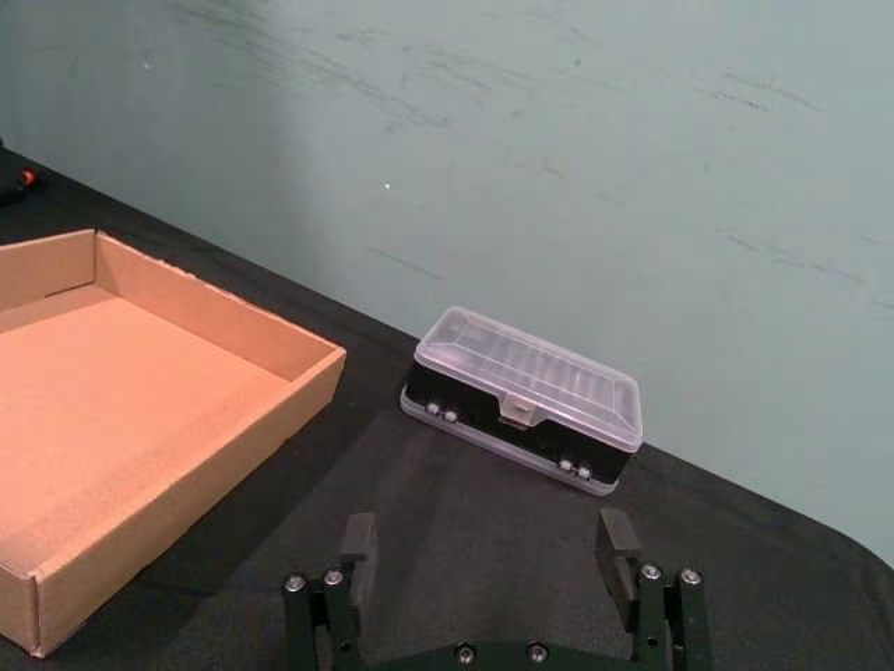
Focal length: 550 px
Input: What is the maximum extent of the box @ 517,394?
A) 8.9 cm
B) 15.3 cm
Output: B) 15.3 cm
